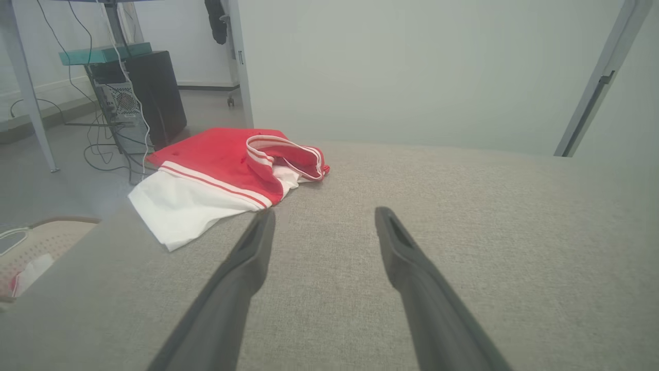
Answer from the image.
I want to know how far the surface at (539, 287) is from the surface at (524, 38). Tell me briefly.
Somewhere around 0.677 metres.
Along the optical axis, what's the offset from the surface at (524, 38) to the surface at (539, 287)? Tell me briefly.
Around -0.404 metres, I think.
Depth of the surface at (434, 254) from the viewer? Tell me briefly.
0.243 metres or so.
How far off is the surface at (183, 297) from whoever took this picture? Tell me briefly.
Approximately 0.216 metres.
